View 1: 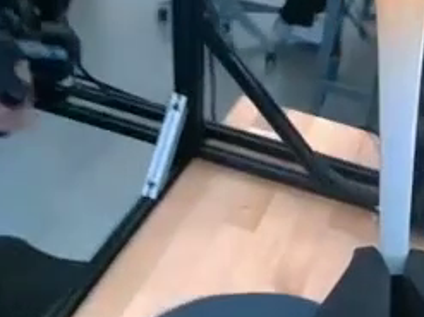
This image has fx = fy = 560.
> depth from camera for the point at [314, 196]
The camera is 0.83 metres from the point at [314, 196].
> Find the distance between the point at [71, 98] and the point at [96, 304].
Just about 0.40 metres.
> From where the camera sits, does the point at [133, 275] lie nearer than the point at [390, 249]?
no
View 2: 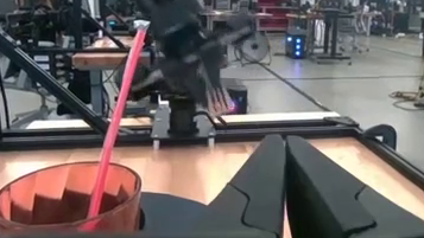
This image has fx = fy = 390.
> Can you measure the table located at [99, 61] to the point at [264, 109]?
1.44 metres
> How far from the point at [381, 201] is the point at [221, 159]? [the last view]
Somewhere around 0.59 metres.
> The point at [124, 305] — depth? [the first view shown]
About 0.71 metres.
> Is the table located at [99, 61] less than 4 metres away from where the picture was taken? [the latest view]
yes
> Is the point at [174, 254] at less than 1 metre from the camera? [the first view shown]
yes
